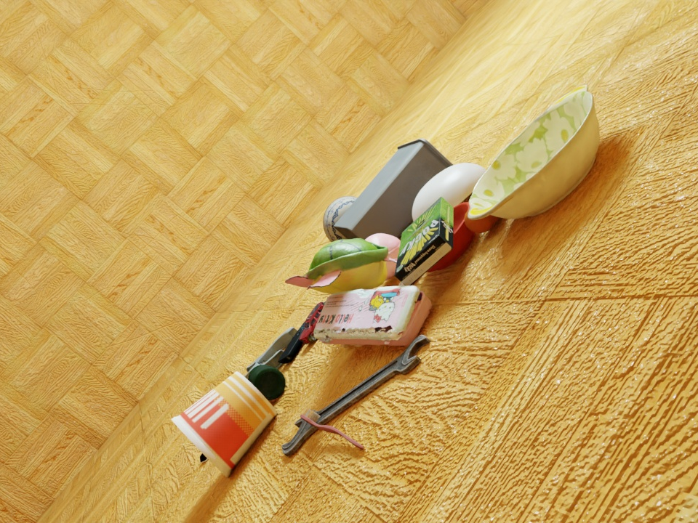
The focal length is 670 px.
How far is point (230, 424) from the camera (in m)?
0.986
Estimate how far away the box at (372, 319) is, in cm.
89.2
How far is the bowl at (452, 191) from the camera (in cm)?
112.4
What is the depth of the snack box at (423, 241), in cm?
90.5
